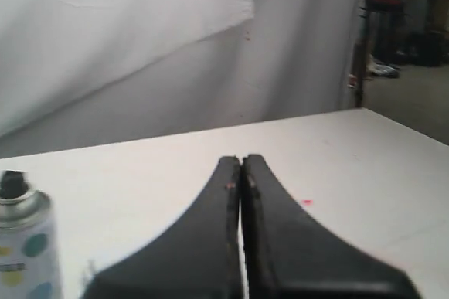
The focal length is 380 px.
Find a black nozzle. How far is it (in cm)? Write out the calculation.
Pixel: (12, 187)
Endpoints: (12, 198), (14, 171)
Span in pixels = √((14 - 12)² + (198 - 171)²) = 27 px
Actual span ≈ 2.3 cm
Distance from the camera = focal length × actual span / span in pixels = 380 × 2.3 / 27 = 32.4 cm
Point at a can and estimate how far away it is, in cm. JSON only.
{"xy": [25, 256], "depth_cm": 31.4}
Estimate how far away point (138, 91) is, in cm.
100.5
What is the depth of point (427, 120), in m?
3.322
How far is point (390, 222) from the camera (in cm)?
57.3
